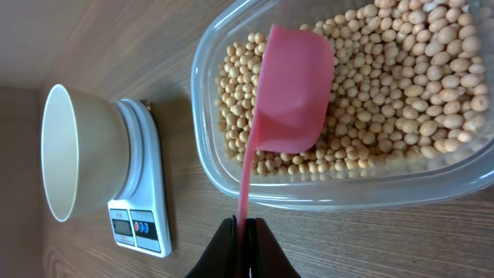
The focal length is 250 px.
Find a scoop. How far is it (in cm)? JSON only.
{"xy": [297, 69], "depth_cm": 11.8}
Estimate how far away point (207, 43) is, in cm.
16.2
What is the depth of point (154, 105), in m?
0.35
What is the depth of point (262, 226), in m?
0.08
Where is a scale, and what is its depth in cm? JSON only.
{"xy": [136, 207], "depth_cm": 33.9}
